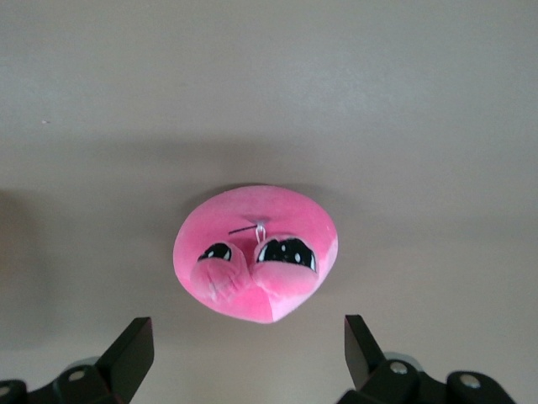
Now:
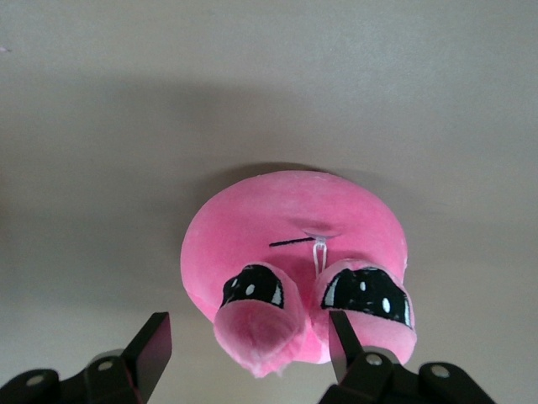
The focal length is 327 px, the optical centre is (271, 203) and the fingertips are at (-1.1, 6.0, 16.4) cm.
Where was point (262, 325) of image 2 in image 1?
[215, 270]
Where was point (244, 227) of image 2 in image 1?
[212, 224]
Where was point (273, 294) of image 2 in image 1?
[225, 254]
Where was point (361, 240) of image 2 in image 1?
[291, 225]
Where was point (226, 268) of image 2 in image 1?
[201, 253]
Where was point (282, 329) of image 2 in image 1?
[228, 272]
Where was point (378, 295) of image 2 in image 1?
[293, 252]
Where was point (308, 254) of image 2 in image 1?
[254, 235]
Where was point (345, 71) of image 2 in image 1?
[282, 114]
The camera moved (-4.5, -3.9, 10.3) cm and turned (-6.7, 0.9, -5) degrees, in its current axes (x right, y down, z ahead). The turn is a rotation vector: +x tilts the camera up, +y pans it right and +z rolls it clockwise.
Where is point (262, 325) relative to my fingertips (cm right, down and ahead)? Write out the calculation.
Match in image 1: (215, 270)
Lens distortion: small
Without the rotation = (215, 270) rotated by (6.7, -0.9, 5) degrees = (207, 226)
Shift in y = 226 - 325 = -99 px
Pixels from centre = 226 - 203 = 23 px
Depth = (focal length · move down - pixels from centre · move ahead) / shift = (327 · (-3.9) - 23 · 10.3) / (-99) = (-1275.3 - 236.9) / (-99) = -1512.2 / (-99) = 15.3 cm
Right of the camera = (x - centre x) · depth / focal length = (262 - 271) · 15.3 / 327 = -0.4 cm
Down from the camera = (y - centre y) · depth / focal length = (325 - 203) · 15.3 / 327 = 5.7 cm
From the fingertips = (right, down, depth) - fingertips = (-0.4, 5.7, 15.3) - (-1.1, 6.0, 16.4) = (0.7, -0.3, -1.1) cm
Is that point where the fingertips would close? yes
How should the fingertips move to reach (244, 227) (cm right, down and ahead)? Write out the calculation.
Match in image 1: (212, 224)
Lens distortion: small
Without the rotation = (212, 224) rotated by (6.7, -0.9, 5) degrees = (207, 180)
Shift in y = 180 - 227 = -47 px
Pixels from centre = 180 - 203 = -23 px
Depth = (focal length · move down - pixels from centre · move ahead) / shift = (327 · (-3.9) - (-23) · 10.3) / (-47) = (-1275.3 - (-236.9)) / (-47) = -1038.4 / (-47) = 22.1 cm
Right of the camera = (x - centre x) · depth / focal length = (244 - 271) · 22.1 / 327 = -1.8 cm
Down from the camera = (y - centre y) · depth / focal length = (227 - 203) · 22.1 / 327 = 1.6 cm
From the fingertips = (right, down, depth) - fingertips = (-1.8, 1.6, 22.1) - (-1.1, 6.0, 16.4) = (-0.7, -4.4, 5.7) cm
Is that point where the fingertips would close? no
